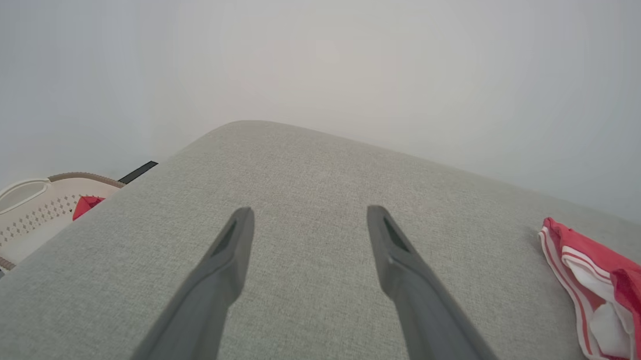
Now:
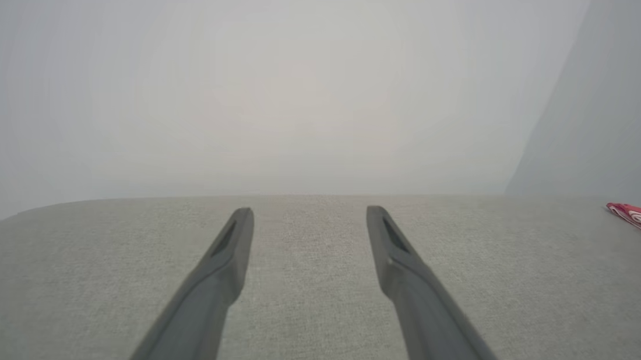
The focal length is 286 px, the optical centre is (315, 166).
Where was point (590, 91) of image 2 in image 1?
out of view
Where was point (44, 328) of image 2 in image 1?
[290, 180]
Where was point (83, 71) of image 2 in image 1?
[299, 32]
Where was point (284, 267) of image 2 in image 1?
[441, 198]
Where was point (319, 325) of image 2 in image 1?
[469, 236]
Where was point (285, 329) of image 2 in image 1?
[444, 229]
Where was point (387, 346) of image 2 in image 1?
[520, 264]
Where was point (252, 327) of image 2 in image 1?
[420, 220]
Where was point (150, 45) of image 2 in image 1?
[353, 20]
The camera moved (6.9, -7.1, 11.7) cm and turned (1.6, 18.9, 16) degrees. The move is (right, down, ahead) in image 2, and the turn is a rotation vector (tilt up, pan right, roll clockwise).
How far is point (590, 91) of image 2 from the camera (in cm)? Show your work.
Same point in image 1: out of view, so can't triangulate
Depth by eye: about 59.7 cm
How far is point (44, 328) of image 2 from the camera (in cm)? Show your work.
Same point in image 1: (290, 180)
Lens distortion: too large to triangulate
Depth by eye: about 19.6 cm
